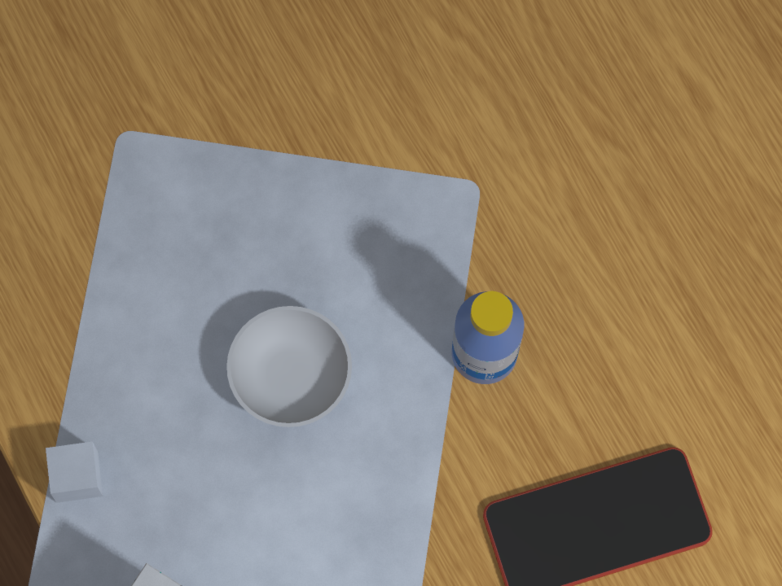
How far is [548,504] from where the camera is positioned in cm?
171.8

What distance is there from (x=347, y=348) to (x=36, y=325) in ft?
0.792

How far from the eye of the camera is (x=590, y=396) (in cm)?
175.0

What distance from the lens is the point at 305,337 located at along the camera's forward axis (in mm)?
1754

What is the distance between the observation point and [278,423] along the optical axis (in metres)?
1.714

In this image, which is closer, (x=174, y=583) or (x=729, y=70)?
(x=174, y=583)

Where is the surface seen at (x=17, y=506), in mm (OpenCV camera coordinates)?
(-427, 244, 2634)

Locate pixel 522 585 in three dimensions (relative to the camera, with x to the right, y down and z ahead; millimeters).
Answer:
(97, 216, 1700)

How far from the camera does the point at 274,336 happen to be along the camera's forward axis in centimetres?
175.3

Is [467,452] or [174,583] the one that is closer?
[174,583]

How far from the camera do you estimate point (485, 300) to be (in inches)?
64.98

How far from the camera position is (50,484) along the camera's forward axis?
1692mm

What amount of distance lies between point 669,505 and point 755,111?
32.8 centimetres

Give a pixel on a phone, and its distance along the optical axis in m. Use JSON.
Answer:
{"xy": [599, 522], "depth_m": 1.714}

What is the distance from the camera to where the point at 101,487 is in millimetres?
1722

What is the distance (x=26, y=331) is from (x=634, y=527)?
0.485 meters

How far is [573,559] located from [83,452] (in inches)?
14.58

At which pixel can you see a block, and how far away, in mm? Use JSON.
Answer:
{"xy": [74, 472], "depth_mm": 1694}
